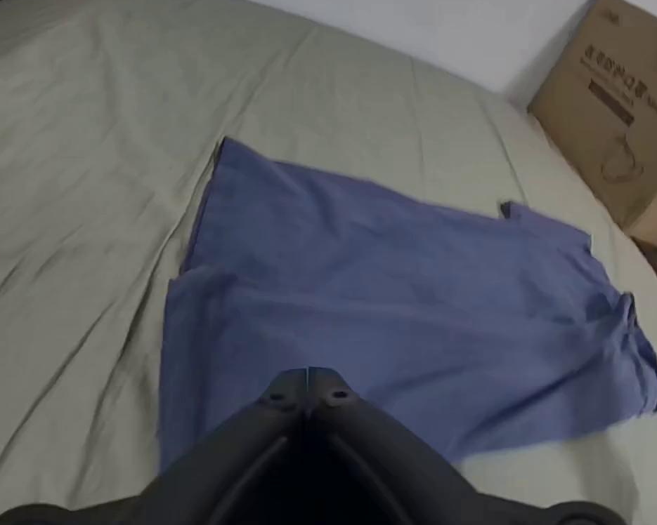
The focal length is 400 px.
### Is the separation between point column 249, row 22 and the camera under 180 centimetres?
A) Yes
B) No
A

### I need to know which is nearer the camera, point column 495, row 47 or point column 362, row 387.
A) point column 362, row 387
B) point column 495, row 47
A

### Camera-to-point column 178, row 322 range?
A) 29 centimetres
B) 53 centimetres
A

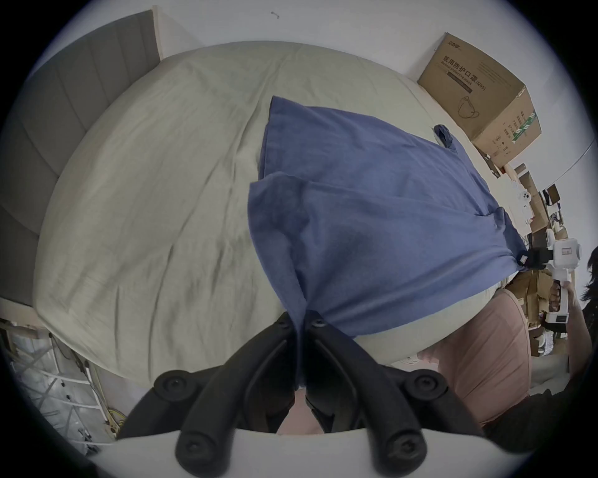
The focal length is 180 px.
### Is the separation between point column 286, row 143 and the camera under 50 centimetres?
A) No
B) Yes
B

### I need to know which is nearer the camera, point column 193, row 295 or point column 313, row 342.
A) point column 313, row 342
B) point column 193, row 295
A

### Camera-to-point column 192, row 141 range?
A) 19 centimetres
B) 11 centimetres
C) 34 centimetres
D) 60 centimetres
A

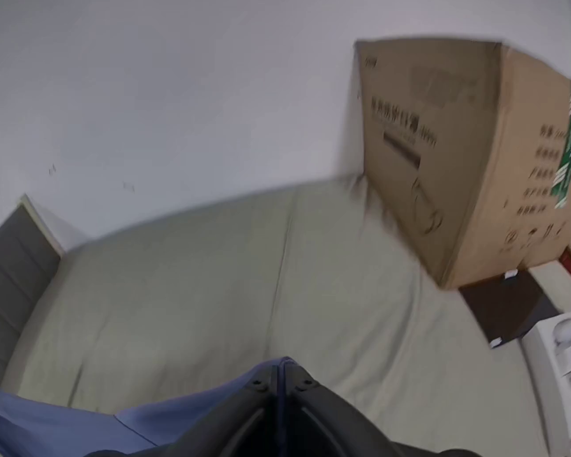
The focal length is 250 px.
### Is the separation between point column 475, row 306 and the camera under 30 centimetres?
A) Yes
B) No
B

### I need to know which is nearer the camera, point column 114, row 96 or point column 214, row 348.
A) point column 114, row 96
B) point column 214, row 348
B

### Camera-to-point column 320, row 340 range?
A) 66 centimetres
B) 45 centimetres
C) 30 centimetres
B

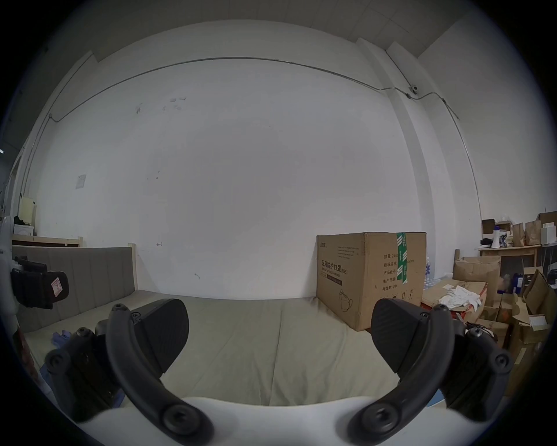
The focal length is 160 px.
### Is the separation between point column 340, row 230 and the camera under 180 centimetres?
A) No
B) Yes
B

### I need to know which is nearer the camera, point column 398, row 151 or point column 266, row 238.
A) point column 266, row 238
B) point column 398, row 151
A

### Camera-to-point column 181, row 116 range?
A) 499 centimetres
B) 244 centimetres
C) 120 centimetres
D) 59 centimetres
C

